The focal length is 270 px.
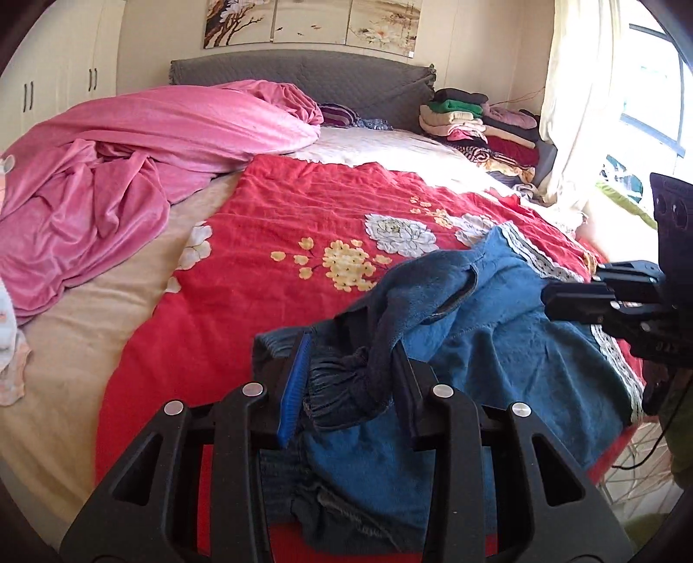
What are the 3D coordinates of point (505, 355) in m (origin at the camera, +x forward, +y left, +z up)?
(0.218, -0.154, -0.077)

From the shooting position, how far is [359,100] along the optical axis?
169.6cm

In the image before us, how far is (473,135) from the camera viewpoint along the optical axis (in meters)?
1.479

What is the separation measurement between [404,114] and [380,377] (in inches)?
86.65

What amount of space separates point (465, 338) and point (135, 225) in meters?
0.454

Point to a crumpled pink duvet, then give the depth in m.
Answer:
(130, 164), 0.319 m

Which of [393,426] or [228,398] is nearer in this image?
[228,398]

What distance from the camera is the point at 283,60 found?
4.861 feet

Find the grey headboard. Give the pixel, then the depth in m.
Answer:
(303, 73), 1.550 m

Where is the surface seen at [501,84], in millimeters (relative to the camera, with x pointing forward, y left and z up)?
(1808, -1552, 1917)

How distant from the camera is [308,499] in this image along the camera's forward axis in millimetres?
112

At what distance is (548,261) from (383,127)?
1673mm

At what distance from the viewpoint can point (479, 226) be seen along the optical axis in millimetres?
472

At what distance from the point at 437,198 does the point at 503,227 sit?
0.169 metres

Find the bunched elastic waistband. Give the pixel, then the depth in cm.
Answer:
(342, 381), 11.7 cm

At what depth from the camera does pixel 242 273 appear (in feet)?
0.922

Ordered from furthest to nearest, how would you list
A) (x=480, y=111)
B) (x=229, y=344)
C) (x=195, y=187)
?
1. (x=480, y=111)
2. (x=195, y=187)
3. (x=229, y=344)

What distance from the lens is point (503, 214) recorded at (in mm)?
554

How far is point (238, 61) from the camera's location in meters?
1.416

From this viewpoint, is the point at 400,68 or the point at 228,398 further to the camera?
the point at 400,68

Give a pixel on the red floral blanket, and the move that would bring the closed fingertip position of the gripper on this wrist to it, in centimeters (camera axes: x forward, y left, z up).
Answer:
[277,225], offset (20.3, 8.9, 10.1)
